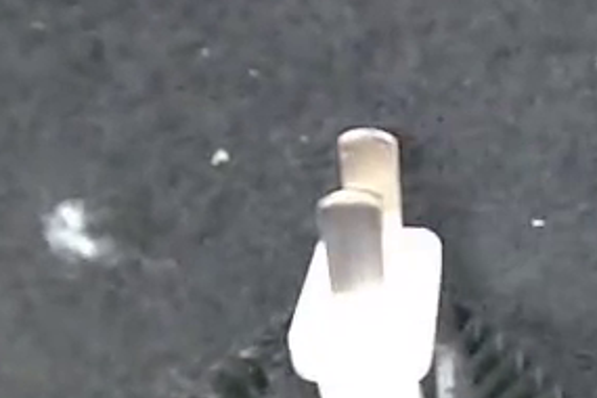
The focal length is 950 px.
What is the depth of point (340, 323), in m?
0.10
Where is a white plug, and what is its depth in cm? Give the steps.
Pixel: (363, 321)
Edges: (290, 328), (432, 345)
Size in the image = √((432 - 290)² + (345 - 328)²) = 143 px
Real size ≈ 1.6 cm
Distance = focal length × real size / size in the image = 950 × 1.6 / 143 = 10.6 cm
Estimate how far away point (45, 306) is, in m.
0.11
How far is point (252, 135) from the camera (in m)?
0.10
